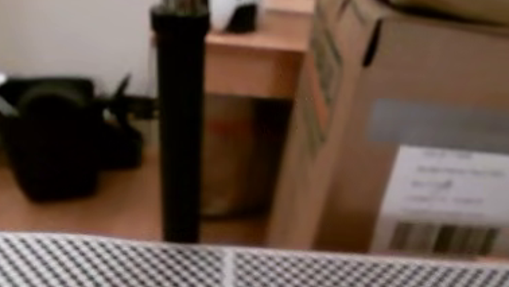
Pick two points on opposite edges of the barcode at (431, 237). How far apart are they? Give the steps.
Real size ≈ 12.2 cm
Edges: (392, 236), (495, 241)
Apparent size = √((495 - 392)² + (241 - 236)²) = 103 px
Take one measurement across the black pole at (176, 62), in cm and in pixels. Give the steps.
Real size ≈ 3.0 cm
Edges: (158, 62), (204, 62)
Apparent size = 204 - 158 = 46 px
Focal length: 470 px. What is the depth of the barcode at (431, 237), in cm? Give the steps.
Distance from the camera = focal length · real size / apparent size = 470 · 12.2 / 103 = 55.7 cm
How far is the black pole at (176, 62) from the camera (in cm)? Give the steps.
Distance from the camera = focal length · real size / apparent size = 470 · 3.0 / 46 = 30.7 cm
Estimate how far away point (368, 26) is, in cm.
41.9
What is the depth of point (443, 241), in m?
0.563
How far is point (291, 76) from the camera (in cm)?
76.0
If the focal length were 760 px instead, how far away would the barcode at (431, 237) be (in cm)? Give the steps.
Distance from the camera = focal length · real size / apparent size = 760 · 12.2 / 103 = 90.0 cm
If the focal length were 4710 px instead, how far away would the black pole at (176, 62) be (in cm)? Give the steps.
Distance from the camera = focal length · real size / apparent size = 4710 · 3.0 / 46 = 307.2 cm
